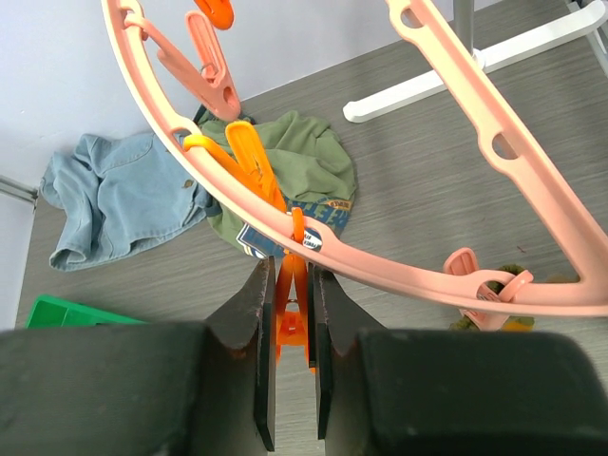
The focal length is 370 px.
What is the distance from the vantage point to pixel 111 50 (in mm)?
586

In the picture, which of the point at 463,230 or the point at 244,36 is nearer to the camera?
the point at 463,230

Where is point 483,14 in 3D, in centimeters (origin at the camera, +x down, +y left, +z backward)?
(-33.9, -28.2, -58.5)

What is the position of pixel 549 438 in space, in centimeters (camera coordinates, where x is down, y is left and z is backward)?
(1.6, -1.9, -2.8)

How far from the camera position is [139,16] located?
6.17 inches

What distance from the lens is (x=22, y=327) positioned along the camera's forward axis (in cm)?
74.7

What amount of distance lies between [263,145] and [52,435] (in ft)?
1.847

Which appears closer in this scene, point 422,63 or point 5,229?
point 422,63

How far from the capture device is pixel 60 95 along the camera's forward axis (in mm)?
657

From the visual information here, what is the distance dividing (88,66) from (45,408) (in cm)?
72.6

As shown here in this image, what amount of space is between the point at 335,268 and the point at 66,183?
0.781 metres

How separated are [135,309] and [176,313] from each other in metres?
0.092

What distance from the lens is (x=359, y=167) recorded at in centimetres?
57.8

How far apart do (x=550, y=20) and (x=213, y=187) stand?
0.636 metres

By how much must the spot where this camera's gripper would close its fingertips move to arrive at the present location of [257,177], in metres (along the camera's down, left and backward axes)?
(-0.040, 0.018, -0.013)

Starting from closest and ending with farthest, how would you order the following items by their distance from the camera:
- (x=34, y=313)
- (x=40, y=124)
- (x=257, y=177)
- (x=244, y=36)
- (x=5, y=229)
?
(x=257, y=177) < (x=244, y=36) < (x=34, y=313) < (x=40, y=124) < (x=5, y=229)

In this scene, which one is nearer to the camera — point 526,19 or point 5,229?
point 526,19

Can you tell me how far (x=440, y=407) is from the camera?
0.098 feet

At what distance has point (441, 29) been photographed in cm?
14.0

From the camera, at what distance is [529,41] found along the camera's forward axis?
0.521 m

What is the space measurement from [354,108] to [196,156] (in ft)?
1.617

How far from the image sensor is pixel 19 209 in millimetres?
890

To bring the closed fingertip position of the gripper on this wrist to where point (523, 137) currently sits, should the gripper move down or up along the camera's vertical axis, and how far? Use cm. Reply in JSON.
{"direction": "up", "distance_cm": 5.0}

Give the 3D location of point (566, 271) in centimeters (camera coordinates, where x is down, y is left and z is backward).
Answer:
(5.1, -30.8, -43.4)

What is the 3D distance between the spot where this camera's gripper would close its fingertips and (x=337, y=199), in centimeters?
38.1

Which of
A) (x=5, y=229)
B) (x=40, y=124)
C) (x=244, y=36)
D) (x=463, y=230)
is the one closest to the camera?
(x=463, y=230)

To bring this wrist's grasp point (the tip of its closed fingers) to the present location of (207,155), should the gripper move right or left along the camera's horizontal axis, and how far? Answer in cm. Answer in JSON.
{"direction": "left", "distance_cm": 3.4}
